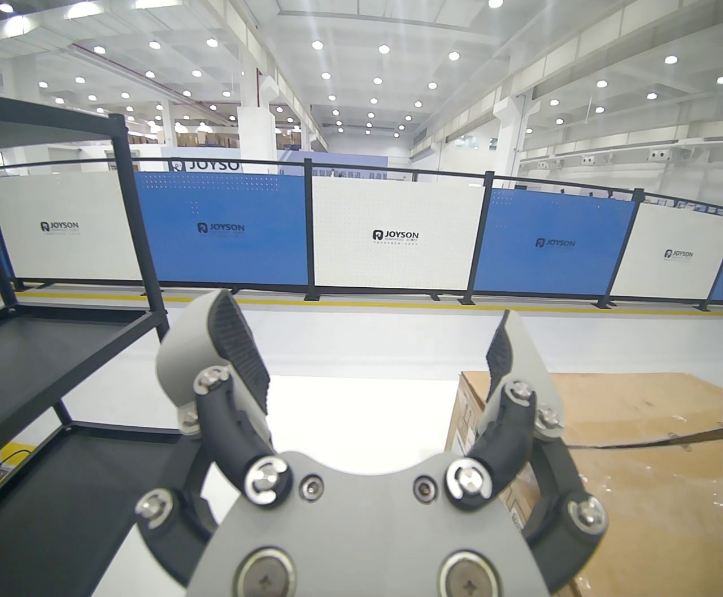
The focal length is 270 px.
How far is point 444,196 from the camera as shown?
2210mm

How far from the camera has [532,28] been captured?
152.43 inches

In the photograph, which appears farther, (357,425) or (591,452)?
(357,425)

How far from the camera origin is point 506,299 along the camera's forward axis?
2704mm

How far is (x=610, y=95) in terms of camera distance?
13.846 feet

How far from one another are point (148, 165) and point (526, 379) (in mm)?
2847

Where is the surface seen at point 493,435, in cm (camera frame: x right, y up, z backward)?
(3.5, -3.9, -7.5)

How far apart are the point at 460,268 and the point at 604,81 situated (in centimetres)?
502.5

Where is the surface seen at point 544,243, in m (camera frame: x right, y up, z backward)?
(1.560, 0.492, -2.358)

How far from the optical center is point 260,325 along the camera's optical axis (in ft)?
6.499

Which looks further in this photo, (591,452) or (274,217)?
(274,217)

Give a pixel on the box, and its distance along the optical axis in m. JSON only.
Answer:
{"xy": [621, 453], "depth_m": 0.191}

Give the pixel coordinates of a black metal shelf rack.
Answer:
(68, 351)

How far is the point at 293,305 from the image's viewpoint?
234.6 centimetres

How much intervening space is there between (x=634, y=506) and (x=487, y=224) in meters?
2.442

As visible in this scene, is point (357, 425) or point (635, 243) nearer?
point (357, 425)

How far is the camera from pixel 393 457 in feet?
1.265

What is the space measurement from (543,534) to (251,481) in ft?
0.244

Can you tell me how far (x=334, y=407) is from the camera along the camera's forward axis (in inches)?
18.48
